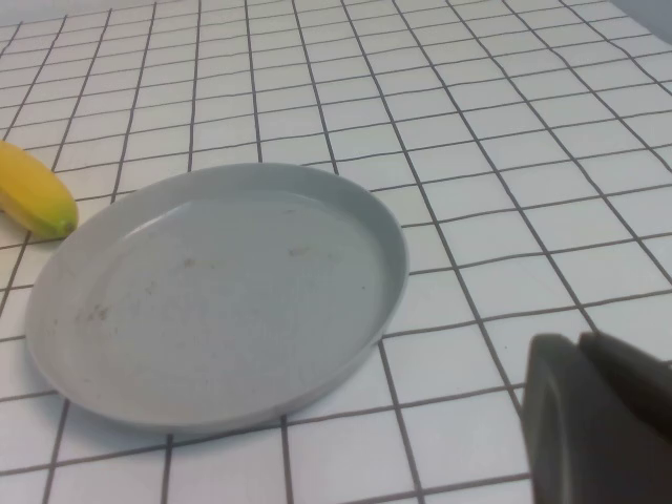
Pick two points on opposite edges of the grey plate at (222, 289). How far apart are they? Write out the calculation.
Real size ≈ 18.9 cm
Opposite edges: (28, 343), (406, 256)
Size in pixels = √((406 - 28)² + (343 - 256)²) = 388 px
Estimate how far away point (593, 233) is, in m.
0.354
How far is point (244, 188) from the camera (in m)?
0.401
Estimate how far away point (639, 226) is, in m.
0.355
